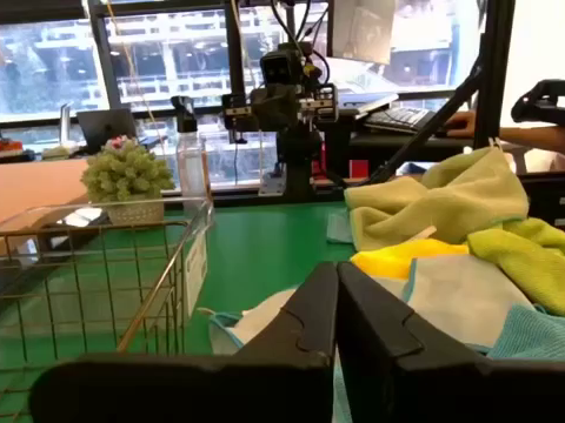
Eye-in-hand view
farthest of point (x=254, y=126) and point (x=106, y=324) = Point (x=254, y=126)
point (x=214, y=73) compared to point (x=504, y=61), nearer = Point (x=504, y=61)
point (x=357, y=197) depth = 561 mm
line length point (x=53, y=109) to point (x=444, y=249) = 3649 mm
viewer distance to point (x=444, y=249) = 427 mm
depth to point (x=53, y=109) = 3251 mm
